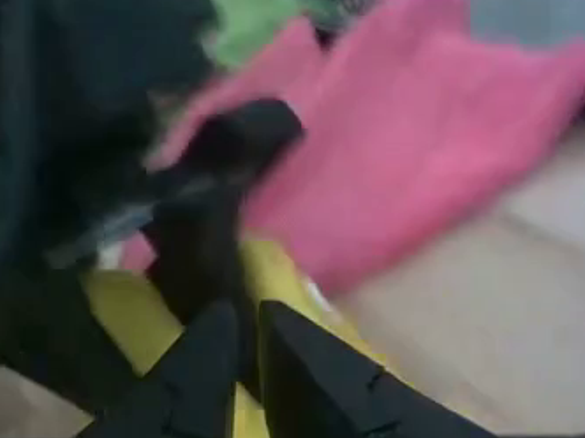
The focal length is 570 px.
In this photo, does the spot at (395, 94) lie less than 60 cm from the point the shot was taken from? Yes.
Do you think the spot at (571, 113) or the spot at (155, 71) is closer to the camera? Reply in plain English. That's the spot at (155, 71).
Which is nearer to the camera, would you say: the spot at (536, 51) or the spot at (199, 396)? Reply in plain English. It looks like the spot at (199, 396) is nearer.
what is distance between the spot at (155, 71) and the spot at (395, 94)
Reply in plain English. Approximately 25.1 cm.
